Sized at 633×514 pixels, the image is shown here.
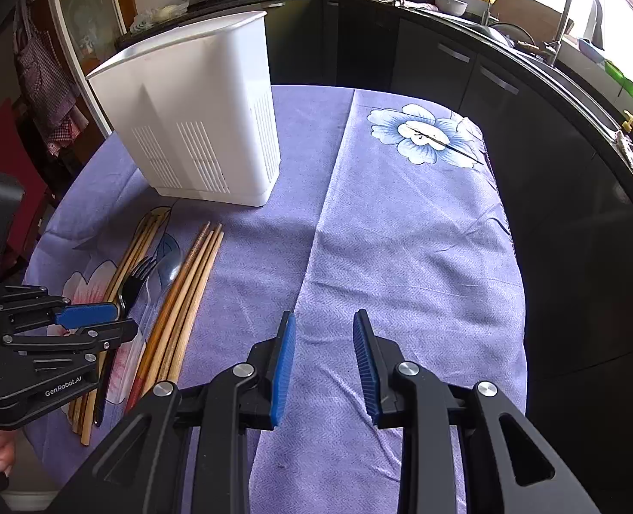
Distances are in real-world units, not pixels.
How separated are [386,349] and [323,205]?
15.9 centimetres

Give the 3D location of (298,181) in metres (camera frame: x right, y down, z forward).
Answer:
(-0.017, -0.072, 0.246)

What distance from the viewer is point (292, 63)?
57.14 inches

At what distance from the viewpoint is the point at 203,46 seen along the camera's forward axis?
97mm

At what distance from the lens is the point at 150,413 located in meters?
0.05

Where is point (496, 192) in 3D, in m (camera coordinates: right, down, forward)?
(0.202, -0.073, 0.243)

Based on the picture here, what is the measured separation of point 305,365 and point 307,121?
10.70 inches

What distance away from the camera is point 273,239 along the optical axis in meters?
0.21

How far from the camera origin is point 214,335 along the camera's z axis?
179 mm

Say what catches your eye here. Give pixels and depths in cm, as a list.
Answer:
- fork [136, 274]: 19.9 cm
- holder [203, 119]: 14.7 cm
- round table [409, 231]: 21.4 cm

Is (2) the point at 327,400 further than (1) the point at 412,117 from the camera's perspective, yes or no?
No

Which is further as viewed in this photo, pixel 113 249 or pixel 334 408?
pixel 113 249

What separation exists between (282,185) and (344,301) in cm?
12.6

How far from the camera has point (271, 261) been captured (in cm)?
20.8

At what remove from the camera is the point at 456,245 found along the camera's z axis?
20.7cm

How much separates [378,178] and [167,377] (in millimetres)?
254

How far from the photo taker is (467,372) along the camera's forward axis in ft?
0.51

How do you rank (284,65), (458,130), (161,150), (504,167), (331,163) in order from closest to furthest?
(161,150) → (331,163) → (458,130) → (504,167) → (284,65)
